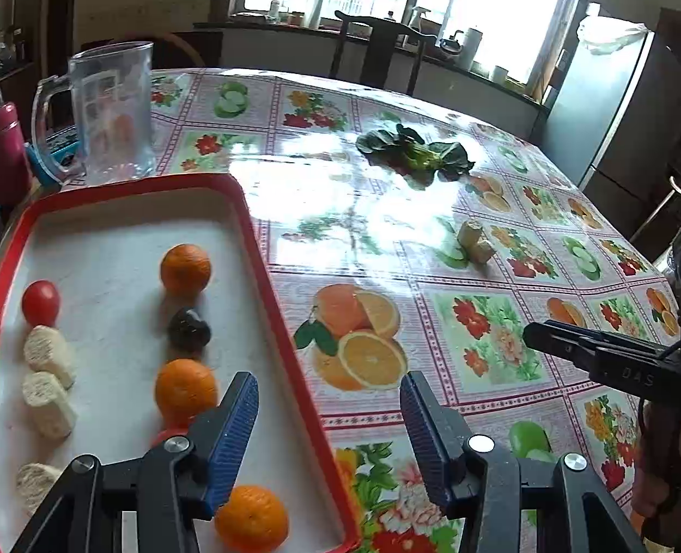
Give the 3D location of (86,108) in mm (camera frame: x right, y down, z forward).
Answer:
(-222, -154, 206)

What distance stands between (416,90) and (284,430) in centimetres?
170.5

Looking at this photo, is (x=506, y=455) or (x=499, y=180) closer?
(x=506, y=455)

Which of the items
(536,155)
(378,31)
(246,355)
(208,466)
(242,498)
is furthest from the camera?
(378,31)

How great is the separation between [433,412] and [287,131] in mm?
415

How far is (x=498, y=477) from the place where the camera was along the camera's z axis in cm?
6.2

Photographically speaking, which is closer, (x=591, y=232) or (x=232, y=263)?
(x=232, y=263)

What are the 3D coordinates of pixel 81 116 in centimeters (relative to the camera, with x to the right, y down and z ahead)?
(-23.1, -14.9, 20.9)

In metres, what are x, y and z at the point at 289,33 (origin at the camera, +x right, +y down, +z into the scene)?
(-0.224, -1.142, 1.258)

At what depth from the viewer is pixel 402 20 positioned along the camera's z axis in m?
1.308

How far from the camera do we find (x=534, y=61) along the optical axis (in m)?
1.415

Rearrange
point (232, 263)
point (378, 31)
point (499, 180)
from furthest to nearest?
point (378, 31) > point (499, 180) > point (232, 263)

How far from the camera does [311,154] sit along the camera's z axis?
399mm

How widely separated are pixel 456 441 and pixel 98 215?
31.3 centimetres

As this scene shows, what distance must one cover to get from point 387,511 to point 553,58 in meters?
2.178

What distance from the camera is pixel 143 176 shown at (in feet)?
0.951

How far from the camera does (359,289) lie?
0.865 feet

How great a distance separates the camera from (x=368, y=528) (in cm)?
14.0

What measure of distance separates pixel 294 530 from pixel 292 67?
1678 millimetres

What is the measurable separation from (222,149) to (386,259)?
24.2 cm

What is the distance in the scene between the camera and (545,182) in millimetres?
540

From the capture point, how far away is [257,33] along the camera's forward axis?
4.087ft

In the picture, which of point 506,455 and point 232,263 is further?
point 232,263
